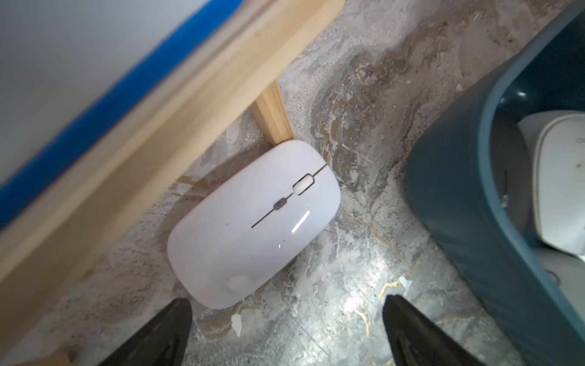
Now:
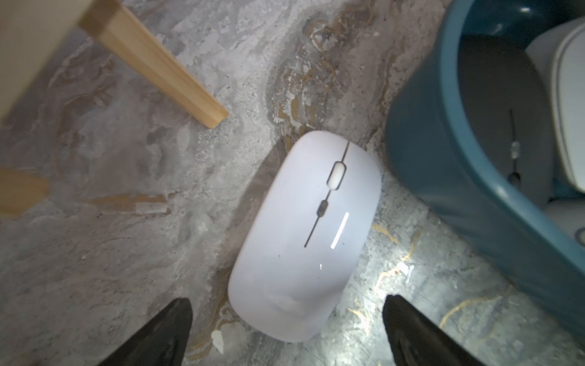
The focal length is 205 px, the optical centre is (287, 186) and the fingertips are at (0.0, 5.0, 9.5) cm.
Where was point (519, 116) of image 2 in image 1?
[510, 175]
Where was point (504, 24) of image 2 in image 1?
[505, 100]
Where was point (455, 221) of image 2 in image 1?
[451, 248]
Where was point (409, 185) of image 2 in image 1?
[418, 212]
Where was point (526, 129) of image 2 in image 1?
[514, 187]
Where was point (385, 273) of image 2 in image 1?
[389, 284]
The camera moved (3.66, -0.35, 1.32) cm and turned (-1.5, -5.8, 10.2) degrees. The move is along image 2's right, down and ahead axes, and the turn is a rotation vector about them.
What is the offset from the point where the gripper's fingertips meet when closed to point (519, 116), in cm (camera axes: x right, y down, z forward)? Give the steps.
Same point in image 1: (510, 175)
Lens distortion: small
Corrected for the turn = (510, 175) rotated by (1.5, 5.8, -10.2) degrees = (555, 121)
Shift in x = 555 − 519 = 36 px
Pixels from centre = 555 − 287 = 268 px
Depth = (focal length × move right − pixels from centre × move ahead) / shift = (205 × 3.66 − 268 × 1.32) / 36 = (750.3 − 353.76) / 36 = 396.54 / 36 = 11.0 cm
Right of the camera ≈ 12.5 cm
Down from the camera ≈ -3.5 cm
From the fingertips = (right, down, depth) − fingertips = (12.5, -3.5, 11.0) − (0.0, 5.0, 9.5) = (12.5, -8.5, 1.5) cm
Would closing now pinch that exact spot? no
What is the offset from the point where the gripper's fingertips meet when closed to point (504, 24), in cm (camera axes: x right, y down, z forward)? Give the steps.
Same point in image 1: (505, 100)
Lens distortion: small
Corrected for the turn = (505, 100) rotated by (1.5, 5.8, -10.2) degrees = (536, 38)
Shift in x = 536 − 504 = 32 px
Pixels from centre = 536 − 287 = 249 px
Depth = (focal length × move right − pixels from centre × move ahead) / shift = (205 × 3.66 − 249 × 1.32) / 32 = (750.3 − 328.68) / 32 = 421.62 / 32 = 13.2 cm
Right of the camera ≈ 14.0 cm
Down from the camera ≈ -9.8 cm
From the fingertips = (right, down, depth) − fingertips = (14.0, -9.8, 13.2) − (0.0, 5.0, 9.5) = (14.0, -14.8, 3.7) cm
Would closing now pinch that exact spot? no
